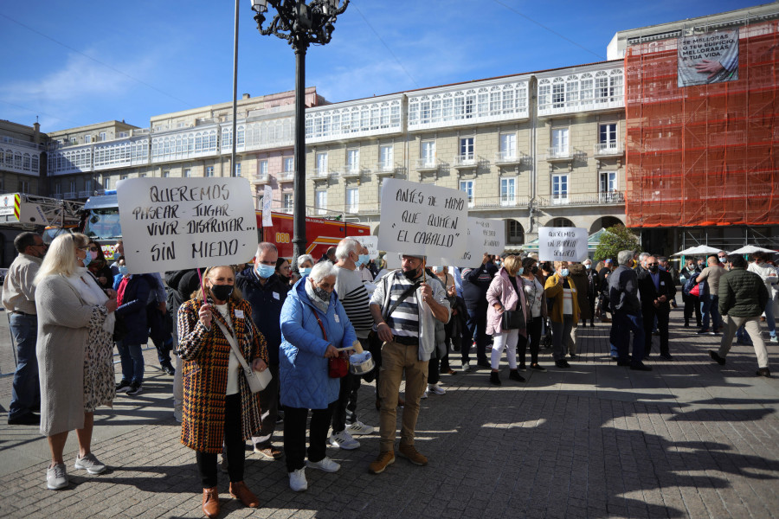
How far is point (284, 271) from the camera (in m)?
4.992
